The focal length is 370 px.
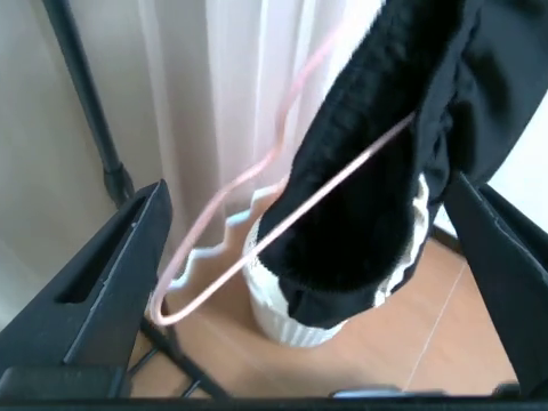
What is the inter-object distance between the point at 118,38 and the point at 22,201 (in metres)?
0.335

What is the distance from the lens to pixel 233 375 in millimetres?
1159

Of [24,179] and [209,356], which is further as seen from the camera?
[209,356]

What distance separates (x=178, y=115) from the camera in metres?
0.825

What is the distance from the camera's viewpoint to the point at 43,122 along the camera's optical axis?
1.991 ft

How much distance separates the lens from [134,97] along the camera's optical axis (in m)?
0.713

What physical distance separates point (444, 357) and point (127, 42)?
1351 mm

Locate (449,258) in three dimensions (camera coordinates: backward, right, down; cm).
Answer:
(-156.9, 75.3, 22.8)

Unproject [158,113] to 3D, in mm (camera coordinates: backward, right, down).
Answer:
(-781, -243, -193)

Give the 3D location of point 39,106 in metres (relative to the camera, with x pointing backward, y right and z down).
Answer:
(-0.588, -0.370, -0.156)

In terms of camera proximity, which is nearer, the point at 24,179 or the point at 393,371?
the point at 24,179

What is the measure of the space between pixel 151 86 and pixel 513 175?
1.220 m

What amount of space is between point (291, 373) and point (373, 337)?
1.072ft

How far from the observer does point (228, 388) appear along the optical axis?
3.698ft

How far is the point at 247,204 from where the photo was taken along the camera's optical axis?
1.512m

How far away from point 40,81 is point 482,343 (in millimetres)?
1530

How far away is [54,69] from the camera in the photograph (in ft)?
1.872

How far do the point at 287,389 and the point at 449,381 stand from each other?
0.564m

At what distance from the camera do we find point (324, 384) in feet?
3.836

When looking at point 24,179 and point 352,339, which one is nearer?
point 24,179

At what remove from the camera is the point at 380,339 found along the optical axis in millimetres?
1295
